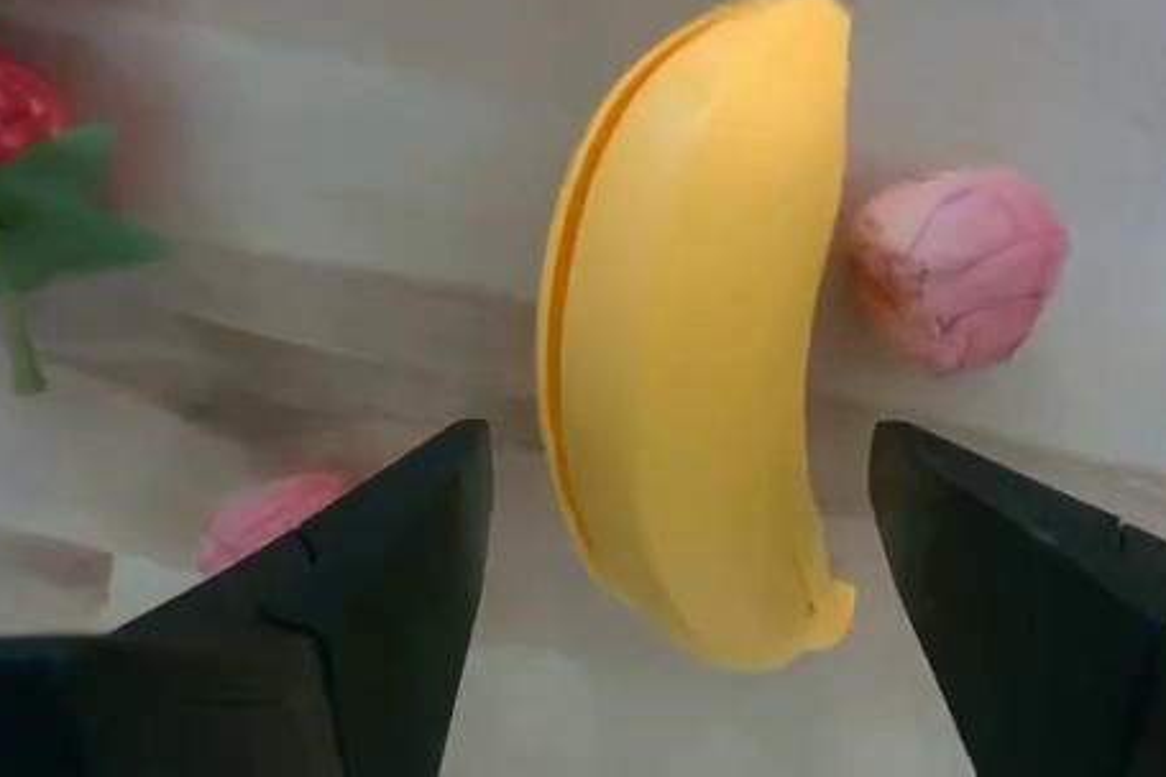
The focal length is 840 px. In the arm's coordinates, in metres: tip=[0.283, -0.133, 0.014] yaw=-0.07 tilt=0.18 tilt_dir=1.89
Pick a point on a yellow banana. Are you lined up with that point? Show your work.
Yellow banana: pixel (691, 433)
Going straight down, the gripper lands at: (705, 459)
Gap right in the image ≈ -0.001 m
Gap up in the image ≈ 0.006 m
Image right, in the arm's axes = (cos(yaw), sin(yaw)) = (cos(-0.07), sin(-0.07)) = (0.998, -0.070)
Image up, in the arm's axes = (-sin(yaw), cos(yaw)) = (0.070, 0.998)
Move = gap right × image right + gap up × image up = -0.001 × (0.998, -0.070) + 0.006 × (0.070, 0.998) = (-0.001, 0.006) m
Goal = tip + move = (0.283, -0.133) + (-0.001, 0.006) = (0.282, -0.127) m
Length of the move = √((-0.001)² + 0.006²) = 0.006 m
Lined up (within 0.02 m)? 0.006 < 0.02, so yes
